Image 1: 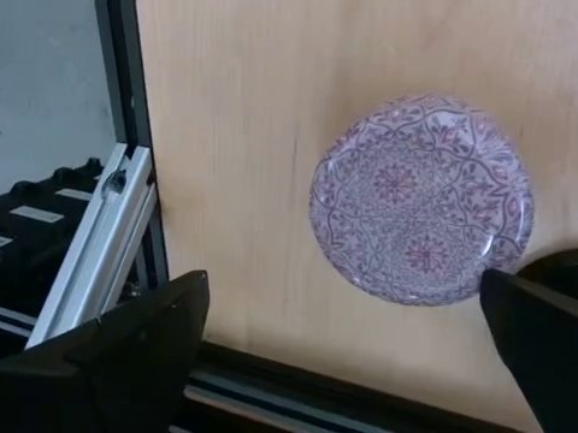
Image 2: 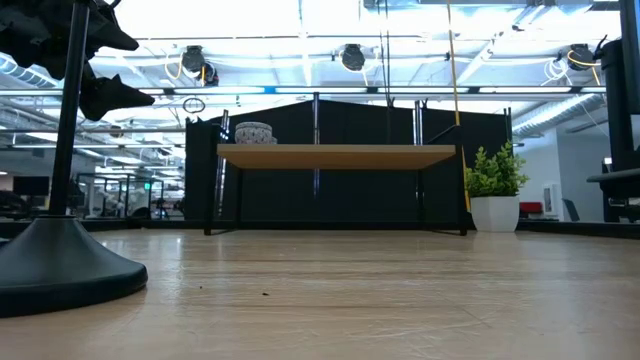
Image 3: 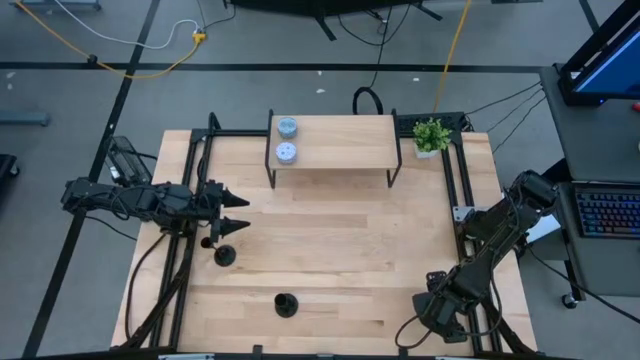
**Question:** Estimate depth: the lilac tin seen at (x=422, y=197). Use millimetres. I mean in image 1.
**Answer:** 102 mm

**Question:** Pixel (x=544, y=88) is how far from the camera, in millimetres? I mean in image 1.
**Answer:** 116 mm

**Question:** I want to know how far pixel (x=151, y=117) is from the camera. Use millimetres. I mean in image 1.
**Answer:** 172 mm

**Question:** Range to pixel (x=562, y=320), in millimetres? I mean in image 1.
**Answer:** 74 mm

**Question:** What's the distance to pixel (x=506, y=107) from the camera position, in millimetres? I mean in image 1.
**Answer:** 121 mm

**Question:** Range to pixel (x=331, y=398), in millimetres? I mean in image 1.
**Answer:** 192 mm

